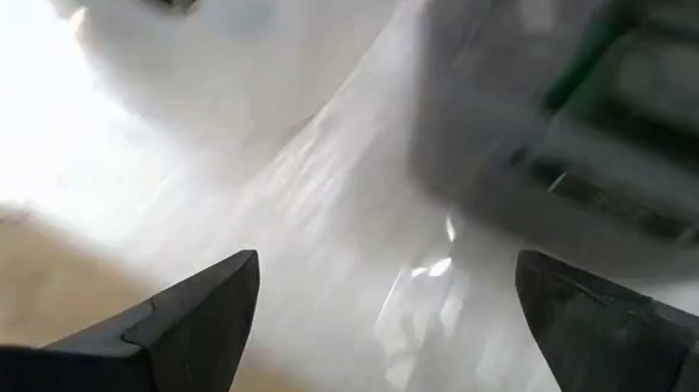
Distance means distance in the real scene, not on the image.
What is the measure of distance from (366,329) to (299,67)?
0.137 meters

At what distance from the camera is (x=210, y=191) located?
17.8cm

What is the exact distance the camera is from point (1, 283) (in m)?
0.149

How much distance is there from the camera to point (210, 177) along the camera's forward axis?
0.181 m

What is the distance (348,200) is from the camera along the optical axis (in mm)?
177

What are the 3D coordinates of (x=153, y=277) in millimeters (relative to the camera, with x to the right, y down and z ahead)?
(-81, 34, 161)

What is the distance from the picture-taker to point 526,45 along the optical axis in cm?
21.9

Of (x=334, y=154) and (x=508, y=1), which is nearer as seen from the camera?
(x=334, y=154)

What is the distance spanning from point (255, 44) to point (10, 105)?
12.4cm

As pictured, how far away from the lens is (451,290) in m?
0.160

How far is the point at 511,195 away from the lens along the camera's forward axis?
179mm

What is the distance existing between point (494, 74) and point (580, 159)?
0.298 ft

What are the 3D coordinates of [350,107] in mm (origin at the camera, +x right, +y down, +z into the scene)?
(1, -45, 199)

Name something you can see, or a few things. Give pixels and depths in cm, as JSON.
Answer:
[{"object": "grey tray", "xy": [572, 114], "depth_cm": 12.7}]

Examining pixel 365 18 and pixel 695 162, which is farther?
pixel 365 18

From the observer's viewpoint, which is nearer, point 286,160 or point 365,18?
point 286,160

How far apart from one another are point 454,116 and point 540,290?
0.399ft

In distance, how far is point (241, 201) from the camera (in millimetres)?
176
